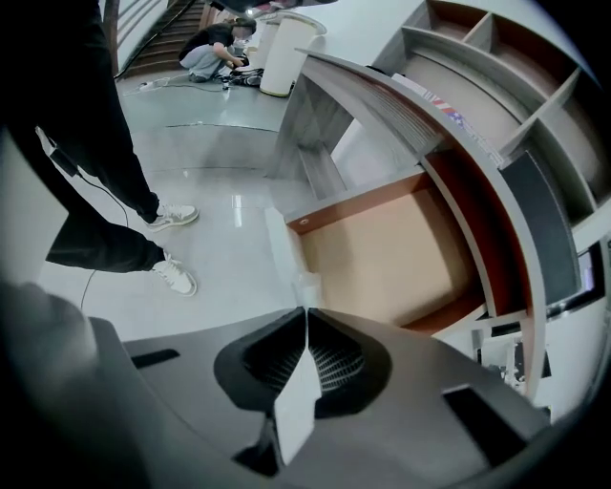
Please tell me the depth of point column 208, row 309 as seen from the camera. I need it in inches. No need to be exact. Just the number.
20
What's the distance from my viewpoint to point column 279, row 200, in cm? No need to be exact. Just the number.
85
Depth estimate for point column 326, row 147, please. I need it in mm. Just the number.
764
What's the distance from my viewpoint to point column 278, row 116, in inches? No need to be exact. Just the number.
30
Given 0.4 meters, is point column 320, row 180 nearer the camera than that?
No
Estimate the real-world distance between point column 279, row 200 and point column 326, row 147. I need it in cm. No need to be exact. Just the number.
43
